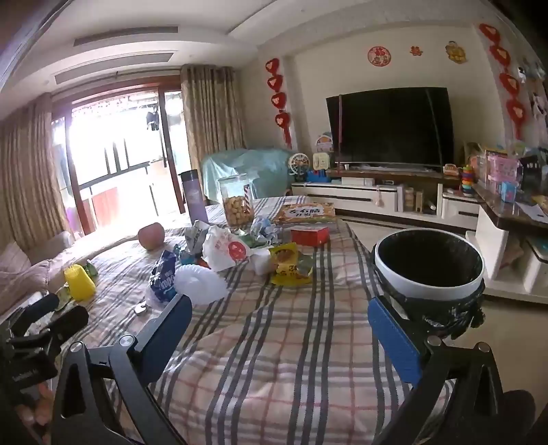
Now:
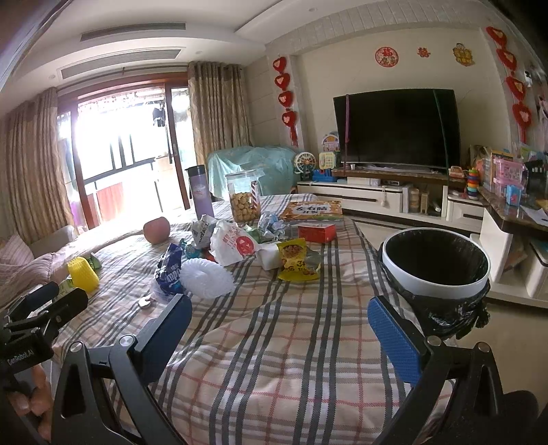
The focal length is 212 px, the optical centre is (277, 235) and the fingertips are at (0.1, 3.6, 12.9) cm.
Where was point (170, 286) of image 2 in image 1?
[164, 293]
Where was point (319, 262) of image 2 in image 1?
[311, 266]
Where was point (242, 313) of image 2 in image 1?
[235, 319]
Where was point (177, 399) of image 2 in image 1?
[174, 404]
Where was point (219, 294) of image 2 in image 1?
[212, 299]
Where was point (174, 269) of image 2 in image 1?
[168, 276]
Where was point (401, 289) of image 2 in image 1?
[393, 291]
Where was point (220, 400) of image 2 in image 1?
[214, 405]
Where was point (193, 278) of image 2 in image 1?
[187, 284]
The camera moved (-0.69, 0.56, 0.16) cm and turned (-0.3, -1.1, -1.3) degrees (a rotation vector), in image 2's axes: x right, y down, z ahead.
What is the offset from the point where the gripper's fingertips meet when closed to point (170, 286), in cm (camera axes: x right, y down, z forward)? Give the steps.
In image 1: (164, 293)
Lens distortion: too large to triangulate
Depth by eye ≈ 29.7 cm
Right of the camera ≈ -17.0 cm
Down from the camera ≈ 8.0 cm
Offset = (right, down, depth) − fingertips = (-17.0, 8.0, 29.7) − (0.1, 3.6, 12.9) = (-17.1, 4.4, 16.8) cm
If I closed now, would that point be between the fingertips? no
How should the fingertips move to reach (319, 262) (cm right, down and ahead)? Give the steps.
In image 1: (311, 266)
Lens distortion: small
With the camera's turn undone = (311, 266) rotated by (0.3, 1.1, 1.3) degrees = (314, 266)
Shift in x = 314 − 319 = -5 px, too small to triangulate
Depth by eye ≈ 30.8 cm
Right of the camera = (x − centre x) × depth / focal length = (319 − 277) × 30.8 / 212 = 6.1 cm
Down from the camera = (y − centre y) × depth / focal length = (262 − 235) × 30.8 / 212 = 3.9 cm
Offset = (right, down, depth) − fingertips = (6.1, 3.9, 30.8) − (0.1, 3.6, 12.9) = (6.0, 0.3, 17.9) cm
If I closed now, would that point be between the fingertips? no
